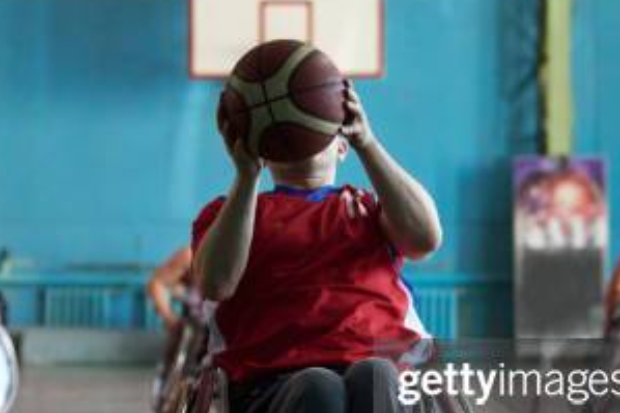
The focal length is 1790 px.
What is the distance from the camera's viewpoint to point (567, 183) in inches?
487

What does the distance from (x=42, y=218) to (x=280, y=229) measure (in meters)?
9.91

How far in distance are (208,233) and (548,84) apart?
9.80 m

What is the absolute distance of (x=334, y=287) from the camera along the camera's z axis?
3.11 meters

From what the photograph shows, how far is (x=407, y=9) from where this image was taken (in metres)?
12.8

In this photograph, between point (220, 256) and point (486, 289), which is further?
point (486, 289)

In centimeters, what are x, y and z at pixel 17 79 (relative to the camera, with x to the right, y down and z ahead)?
(-210, -91, 1286)

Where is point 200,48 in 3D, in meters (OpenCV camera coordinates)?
(-0.74, -1.06, 12.12)

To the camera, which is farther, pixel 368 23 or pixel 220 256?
pixel 368 23

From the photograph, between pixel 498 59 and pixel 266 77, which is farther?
pixel 498 59

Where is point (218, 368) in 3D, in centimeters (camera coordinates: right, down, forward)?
(-16, 28, 310)

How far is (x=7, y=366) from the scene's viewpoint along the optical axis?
8.40 meters

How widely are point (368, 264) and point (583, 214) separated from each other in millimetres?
9389

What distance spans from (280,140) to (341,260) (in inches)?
10.8

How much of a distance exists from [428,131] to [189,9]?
6.35ft

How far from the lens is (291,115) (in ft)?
9.71

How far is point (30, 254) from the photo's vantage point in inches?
507

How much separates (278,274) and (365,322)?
175mm

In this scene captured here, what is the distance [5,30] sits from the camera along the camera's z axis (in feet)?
42.2

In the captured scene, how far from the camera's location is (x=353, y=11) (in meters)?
12.1

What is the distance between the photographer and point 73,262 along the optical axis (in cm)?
1286
